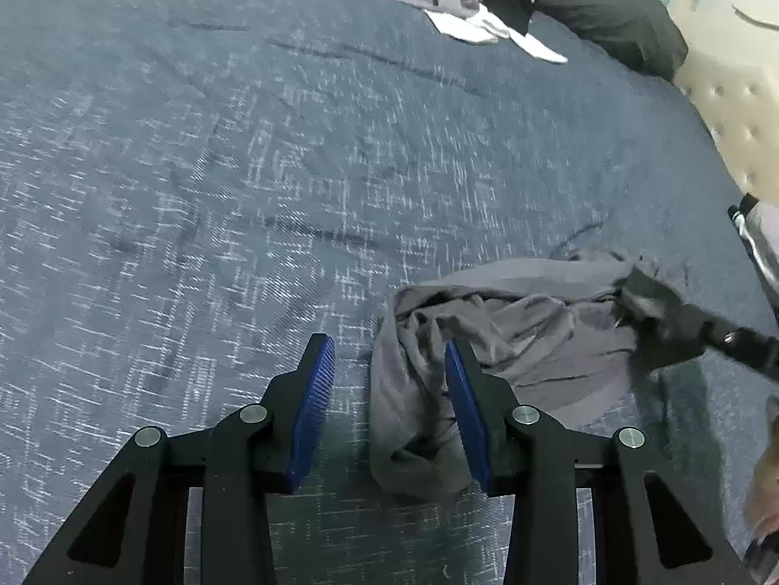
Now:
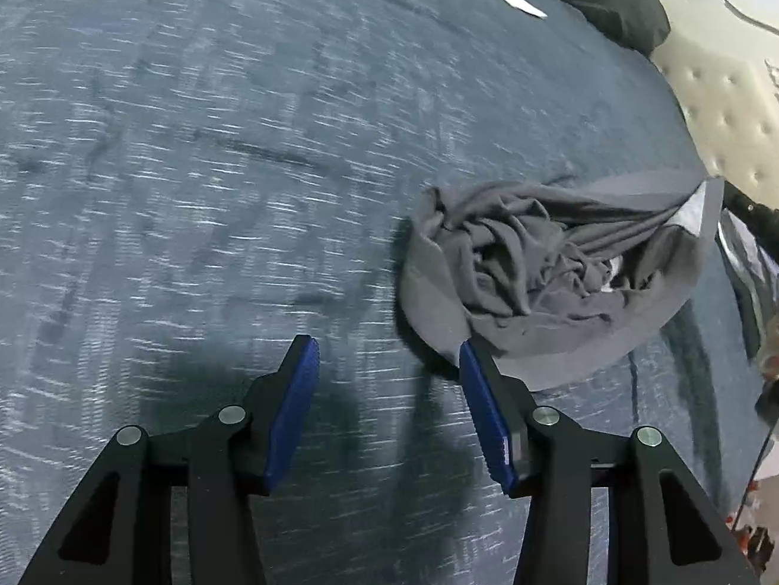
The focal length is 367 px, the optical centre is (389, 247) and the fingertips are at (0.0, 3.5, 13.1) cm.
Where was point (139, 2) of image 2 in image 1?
[198, 96]
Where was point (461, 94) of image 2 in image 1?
[491, 160]
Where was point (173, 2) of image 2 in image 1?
[229, 96]
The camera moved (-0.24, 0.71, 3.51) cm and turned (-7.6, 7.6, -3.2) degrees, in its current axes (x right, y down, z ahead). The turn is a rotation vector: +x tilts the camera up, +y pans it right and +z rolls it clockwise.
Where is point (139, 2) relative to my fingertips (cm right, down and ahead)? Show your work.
Match in image 1: (198, 96)
Lens distortion: too large to triangulate
Depth by eye ≈ 14.1 cm
Right of the camera ≈ -14.7 cm
Down from the camera ≈ -14.4 cm
From the fingertips = (right, down, depth) - fingertips = (-14.7, -14.4, 14.1) - (0.0, 3.5, 13.1) = (-14.7, -17.9, 1.0) cm
Between the fingers? no
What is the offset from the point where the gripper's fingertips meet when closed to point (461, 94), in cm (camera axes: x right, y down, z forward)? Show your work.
Match in image 1: (491, 160)
Lens distortion: too large to triangulate
Depth by eye ≈ 24.7 cm
Right of the camera ≈ 5.3 cm
Down from the camera ≈ -11.1 cm
From the fingertips = (right, down, depth) - fingertips = (5.3, -11.1, 24.7) - (0.0, 3.5, 13.1) = (5.3, -14.6, 11.6) cm
Between the fingers? no
